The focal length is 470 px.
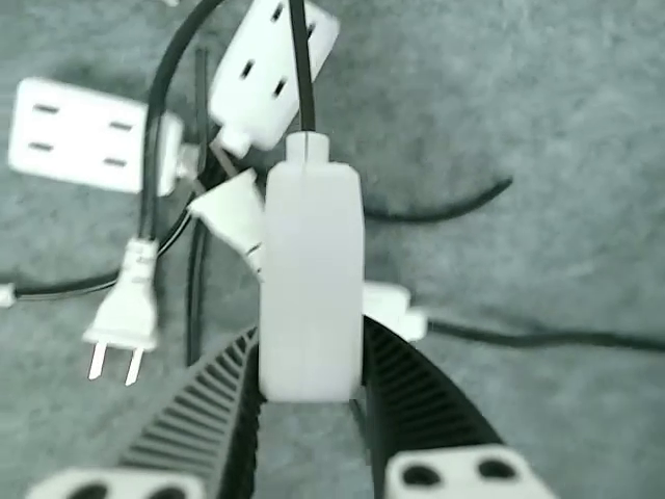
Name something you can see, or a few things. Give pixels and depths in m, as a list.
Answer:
- long socket block [310,261]: 0.103 m
- loose plug [126,313]: 0.165 m

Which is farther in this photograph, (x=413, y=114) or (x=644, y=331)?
(x=644, y=331)

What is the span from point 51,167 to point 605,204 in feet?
0.70

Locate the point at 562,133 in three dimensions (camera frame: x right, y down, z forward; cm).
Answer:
(9.7, -4.9, 19.8)

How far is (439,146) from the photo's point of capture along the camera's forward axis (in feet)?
0.62

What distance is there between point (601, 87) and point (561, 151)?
3.2 cm

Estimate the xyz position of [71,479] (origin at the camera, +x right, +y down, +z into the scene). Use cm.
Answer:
(-3.9, 3.5, 7.1)

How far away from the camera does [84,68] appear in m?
0.17

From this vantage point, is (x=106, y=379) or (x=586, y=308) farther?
(x=586, y=308)

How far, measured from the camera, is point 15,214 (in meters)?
0.17

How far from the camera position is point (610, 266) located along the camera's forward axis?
0.21 metres

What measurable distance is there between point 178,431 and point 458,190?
147 millimetres

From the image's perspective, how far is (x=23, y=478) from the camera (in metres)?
0.17

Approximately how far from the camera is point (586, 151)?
201 millimetres

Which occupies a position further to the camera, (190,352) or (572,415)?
(572,415)

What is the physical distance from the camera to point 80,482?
0.232 feet

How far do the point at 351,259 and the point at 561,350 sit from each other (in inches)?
5.77

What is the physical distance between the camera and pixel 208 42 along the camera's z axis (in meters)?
0.17
